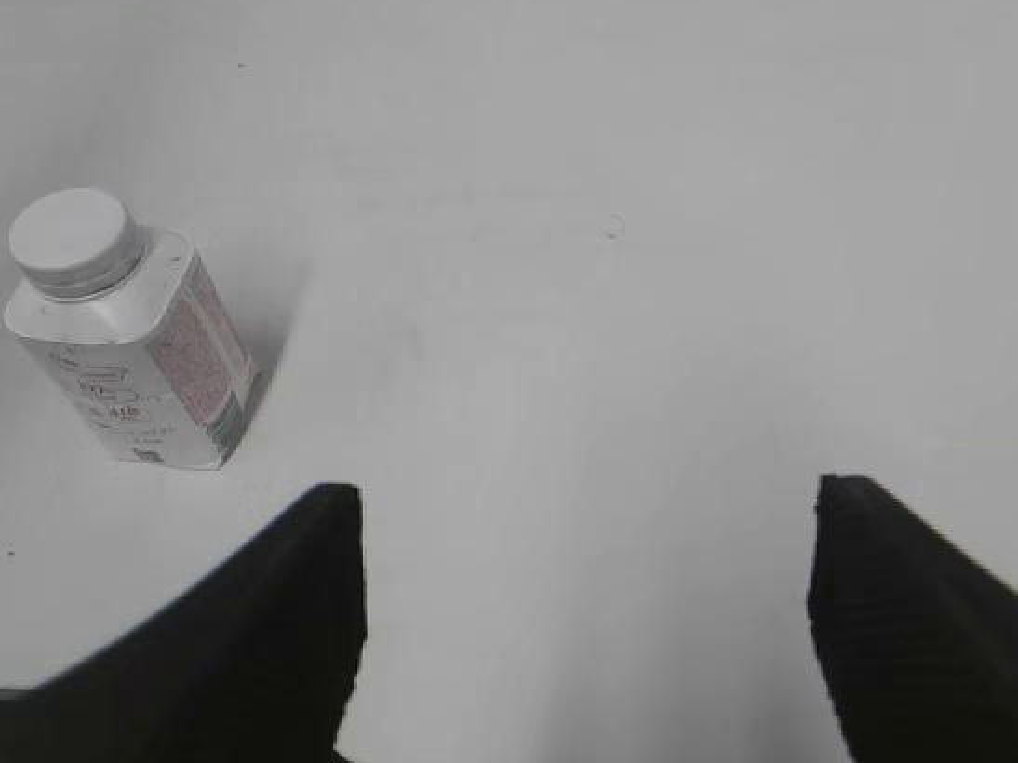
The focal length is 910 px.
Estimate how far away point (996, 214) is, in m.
0.48
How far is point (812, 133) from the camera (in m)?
0.52
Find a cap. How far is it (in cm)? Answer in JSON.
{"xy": [77, 242], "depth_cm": 31.1}
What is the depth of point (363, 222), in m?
0.49
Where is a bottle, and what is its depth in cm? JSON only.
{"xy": [118, 311], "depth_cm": 32.5}
